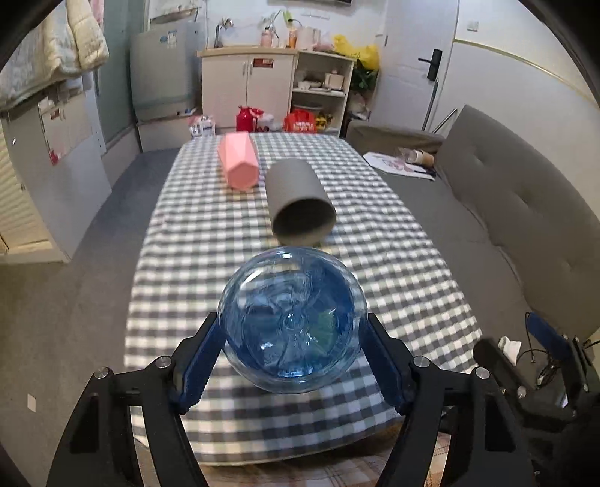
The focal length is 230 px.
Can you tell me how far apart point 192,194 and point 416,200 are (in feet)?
2.544

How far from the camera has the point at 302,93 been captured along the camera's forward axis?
1623 millimetres

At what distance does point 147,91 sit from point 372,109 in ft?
6.422

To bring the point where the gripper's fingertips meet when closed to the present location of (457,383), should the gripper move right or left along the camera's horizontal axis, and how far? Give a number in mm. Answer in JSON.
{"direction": "right", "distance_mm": 59}

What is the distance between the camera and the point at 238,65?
1237 millimetres

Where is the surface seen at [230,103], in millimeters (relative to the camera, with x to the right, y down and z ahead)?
(-473, -1187, 1469)

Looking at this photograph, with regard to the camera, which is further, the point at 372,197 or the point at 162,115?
the point at 162,115

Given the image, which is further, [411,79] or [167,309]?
[411,79]

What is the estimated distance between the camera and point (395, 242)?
28.5 cm

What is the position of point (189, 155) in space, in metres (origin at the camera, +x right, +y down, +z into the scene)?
(-0.205, -0.202, 0.400)

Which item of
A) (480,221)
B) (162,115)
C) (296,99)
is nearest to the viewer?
(480,221)

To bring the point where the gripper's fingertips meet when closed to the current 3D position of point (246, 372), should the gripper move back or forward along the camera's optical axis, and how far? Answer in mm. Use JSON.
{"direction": "back", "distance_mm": 32}

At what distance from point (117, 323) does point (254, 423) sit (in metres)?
0.786

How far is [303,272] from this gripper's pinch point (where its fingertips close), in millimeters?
29

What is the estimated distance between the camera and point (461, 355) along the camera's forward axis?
0.184m

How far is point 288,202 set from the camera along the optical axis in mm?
218

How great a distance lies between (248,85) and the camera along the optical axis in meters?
1.378

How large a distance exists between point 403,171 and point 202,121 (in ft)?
4.669

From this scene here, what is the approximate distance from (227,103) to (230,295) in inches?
73.65

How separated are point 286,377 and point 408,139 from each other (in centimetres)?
120.6

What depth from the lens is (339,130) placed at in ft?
6.061

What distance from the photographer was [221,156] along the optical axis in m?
0.326

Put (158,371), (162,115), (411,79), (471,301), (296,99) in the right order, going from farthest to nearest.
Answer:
(296,99), (162,115), (411,79), (471,301), (158,371)

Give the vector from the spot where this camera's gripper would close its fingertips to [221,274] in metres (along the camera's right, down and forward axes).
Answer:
(-0.072, -0.017, 0.100)

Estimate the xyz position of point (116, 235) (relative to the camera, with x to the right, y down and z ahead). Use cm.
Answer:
(-86.5, -10.2, 90.2)

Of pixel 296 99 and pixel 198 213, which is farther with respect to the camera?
pixel 296 99

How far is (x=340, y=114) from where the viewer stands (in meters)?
1.762
